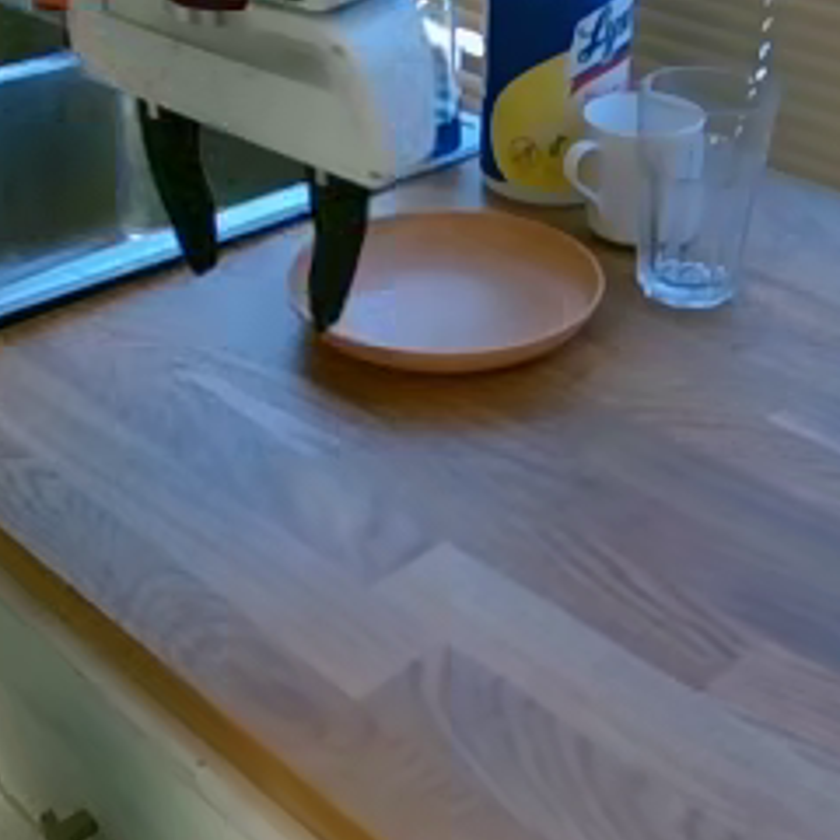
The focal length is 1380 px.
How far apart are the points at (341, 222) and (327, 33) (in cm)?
10.6
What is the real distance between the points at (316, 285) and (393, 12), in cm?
14.4
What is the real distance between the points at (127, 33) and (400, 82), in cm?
15.3
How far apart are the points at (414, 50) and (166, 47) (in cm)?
12.9
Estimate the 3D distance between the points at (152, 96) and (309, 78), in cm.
10.7
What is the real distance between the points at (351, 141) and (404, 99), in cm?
2.9
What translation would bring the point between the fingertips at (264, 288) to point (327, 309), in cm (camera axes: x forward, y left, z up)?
-3.4, -3.5, -1.3
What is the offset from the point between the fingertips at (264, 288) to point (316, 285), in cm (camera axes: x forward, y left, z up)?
-4.6, -3.1, -0.2
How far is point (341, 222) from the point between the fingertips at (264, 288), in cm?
8.3
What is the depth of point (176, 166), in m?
0.670
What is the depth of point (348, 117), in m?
0.568
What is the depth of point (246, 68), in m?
0.593
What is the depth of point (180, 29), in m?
0.612
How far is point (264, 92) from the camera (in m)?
0.594
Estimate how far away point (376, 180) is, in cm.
57.8
